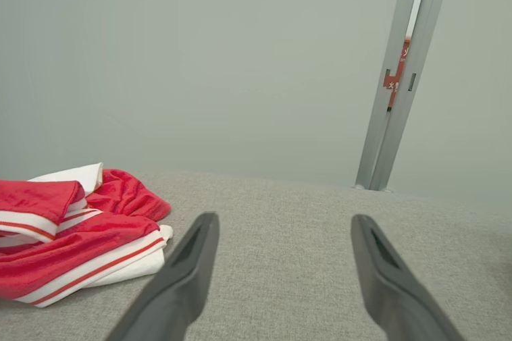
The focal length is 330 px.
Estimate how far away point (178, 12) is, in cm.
62.1
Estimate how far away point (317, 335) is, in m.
0.24
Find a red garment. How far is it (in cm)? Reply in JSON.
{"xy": [9, 240], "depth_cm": 23.6}
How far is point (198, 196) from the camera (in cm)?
40.1
